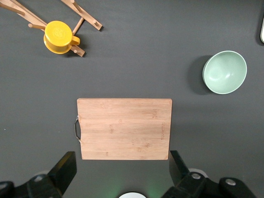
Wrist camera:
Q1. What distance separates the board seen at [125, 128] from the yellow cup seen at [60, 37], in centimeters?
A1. 35.2 centimeters

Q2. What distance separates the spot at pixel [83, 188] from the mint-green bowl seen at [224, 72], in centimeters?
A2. 70.0 centimeters

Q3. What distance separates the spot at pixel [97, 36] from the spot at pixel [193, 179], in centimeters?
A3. 51.2 centimeters

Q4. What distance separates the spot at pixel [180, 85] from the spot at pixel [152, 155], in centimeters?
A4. 27.9 centimeters

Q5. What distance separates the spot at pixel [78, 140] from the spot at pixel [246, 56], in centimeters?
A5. 66.1 centimeters

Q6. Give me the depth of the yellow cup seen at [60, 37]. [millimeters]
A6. 419 millimeters

